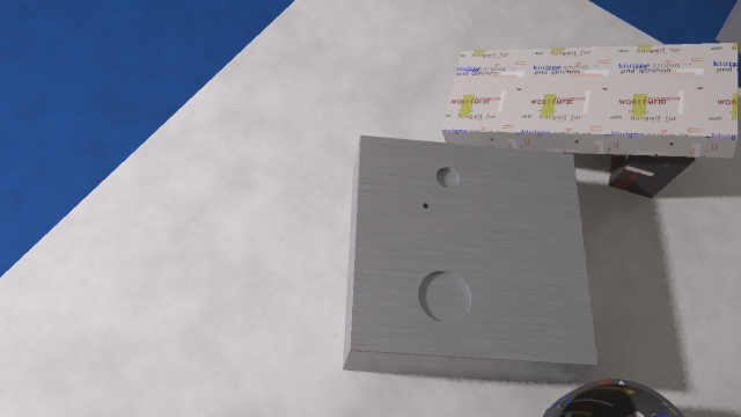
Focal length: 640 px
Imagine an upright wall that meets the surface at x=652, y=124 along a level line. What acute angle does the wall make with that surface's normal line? 25 degrees
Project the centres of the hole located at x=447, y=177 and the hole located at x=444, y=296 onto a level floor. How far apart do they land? 0.093 metres
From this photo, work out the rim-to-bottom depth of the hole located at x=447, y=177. 0.005 metres
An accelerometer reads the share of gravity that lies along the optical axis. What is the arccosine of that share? 26 degrees
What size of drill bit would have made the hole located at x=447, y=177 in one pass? 0.018 metres
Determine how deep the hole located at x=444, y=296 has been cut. 0.004 metres
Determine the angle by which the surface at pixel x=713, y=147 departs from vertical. 0 degrees
